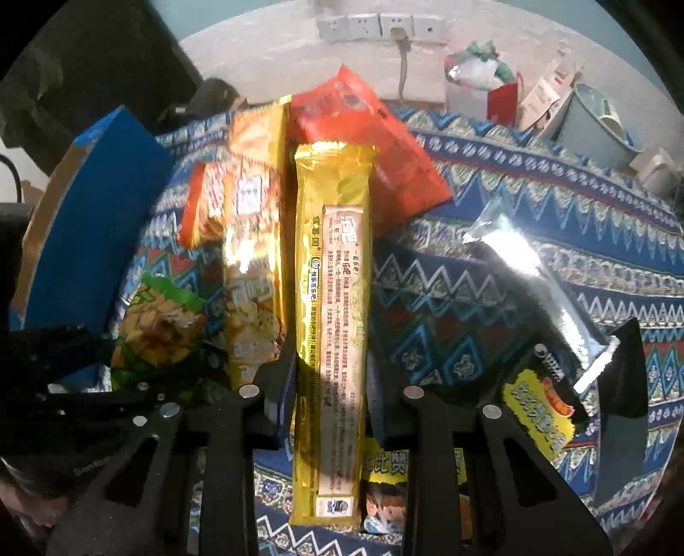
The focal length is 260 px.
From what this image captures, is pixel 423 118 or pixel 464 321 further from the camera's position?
pixel 423 118

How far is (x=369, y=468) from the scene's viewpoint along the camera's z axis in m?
0.109

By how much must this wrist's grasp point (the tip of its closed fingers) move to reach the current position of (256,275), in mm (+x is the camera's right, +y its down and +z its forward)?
(-43, -37, 17)

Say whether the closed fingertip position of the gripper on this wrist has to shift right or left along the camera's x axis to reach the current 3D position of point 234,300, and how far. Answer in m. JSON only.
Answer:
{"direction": "left", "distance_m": 0.058}

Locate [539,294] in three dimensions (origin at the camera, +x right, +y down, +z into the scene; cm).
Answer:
(14.7, 1.2, 14.3)

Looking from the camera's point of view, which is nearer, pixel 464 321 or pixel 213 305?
pixel 464 321

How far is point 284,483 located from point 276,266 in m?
0.149

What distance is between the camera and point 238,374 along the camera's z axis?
14.5cm

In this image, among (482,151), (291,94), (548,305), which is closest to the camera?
(548,305)

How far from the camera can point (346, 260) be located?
10.5 centimetres

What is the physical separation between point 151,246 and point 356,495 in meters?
0.263

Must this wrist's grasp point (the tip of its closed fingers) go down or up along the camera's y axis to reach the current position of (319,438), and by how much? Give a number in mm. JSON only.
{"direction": "down", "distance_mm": 34}

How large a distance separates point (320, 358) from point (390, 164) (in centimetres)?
13.8

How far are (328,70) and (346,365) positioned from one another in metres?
0.872

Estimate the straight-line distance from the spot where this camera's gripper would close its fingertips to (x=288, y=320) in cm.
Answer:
3.2

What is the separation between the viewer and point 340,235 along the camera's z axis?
4.19 inches

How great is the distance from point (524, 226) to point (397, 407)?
6.91 inches

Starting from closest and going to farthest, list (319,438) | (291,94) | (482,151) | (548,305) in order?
(319,438) < (548,305) < (482,151) < (291,94)

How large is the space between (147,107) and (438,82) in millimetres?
922

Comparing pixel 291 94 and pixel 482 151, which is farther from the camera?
pixel 291 94

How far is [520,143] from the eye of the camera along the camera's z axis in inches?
6.40

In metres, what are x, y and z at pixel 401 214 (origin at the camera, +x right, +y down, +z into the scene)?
(0.047, -0.042, 0.172)

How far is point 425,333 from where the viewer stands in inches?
6.50

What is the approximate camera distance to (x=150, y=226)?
23.7cm

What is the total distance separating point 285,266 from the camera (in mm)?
146

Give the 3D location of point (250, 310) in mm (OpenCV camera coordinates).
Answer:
(-46, 19, 146)

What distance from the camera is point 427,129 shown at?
188 millimetres
